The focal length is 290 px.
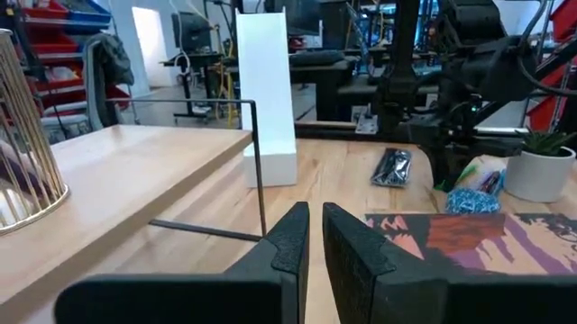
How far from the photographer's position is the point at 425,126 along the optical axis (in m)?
0.413

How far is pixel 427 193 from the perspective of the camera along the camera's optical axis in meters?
0.472

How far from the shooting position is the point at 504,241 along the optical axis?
0.947 ft

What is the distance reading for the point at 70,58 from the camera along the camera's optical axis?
3.208m

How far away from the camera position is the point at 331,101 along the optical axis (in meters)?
1.054

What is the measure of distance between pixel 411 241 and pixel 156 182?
0.245 meters

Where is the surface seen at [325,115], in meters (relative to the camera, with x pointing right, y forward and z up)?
(0.126, 1.084, 0.182)

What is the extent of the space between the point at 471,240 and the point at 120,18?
14.427ft

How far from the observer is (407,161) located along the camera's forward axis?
22.92 inches

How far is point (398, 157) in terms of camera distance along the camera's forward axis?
59.9cm

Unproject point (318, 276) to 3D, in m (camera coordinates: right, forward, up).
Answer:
(0.030, 0.314, -0.121)

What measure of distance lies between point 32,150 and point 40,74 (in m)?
2.887

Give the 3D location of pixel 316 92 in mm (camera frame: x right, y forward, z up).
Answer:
(95, 1067, 265)

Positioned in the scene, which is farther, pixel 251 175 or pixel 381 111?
pixel 381 111

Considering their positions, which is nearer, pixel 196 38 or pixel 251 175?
pixel 251 175

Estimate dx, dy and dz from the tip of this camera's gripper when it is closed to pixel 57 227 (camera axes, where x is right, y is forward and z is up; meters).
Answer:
(-0.143, 0.054, -0.017)

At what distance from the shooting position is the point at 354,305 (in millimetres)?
69

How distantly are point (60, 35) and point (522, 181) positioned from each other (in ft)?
13.433

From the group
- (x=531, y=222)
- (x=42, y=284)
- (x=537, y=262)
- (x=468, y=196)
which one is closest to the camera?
(x=42, y=284)

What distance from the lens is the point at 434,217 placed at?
1.094 ft

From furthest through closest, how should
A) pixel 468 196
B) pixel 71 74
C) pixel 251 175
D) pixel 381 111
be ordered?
pixel 71 74
pixel 381 111
pixel 251 175
pixel 468 196

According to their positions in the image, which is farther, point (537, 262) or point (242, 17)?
point (242, 17)

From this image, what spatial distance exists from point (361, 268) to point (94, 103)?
6.290 ft

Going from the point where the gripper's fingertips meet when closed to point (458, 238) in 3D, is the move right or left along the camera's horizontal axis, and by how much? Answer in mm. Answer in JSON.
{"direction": "right", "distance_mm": 162}

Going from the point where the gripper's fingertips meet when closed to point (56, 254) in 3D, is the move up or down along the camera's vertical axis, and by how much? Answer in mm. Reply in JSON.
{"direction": "down", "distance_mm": 25}

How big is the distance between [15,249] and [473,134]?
506 millimetres

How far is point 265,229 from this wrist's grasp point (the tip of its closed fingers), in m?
0.288
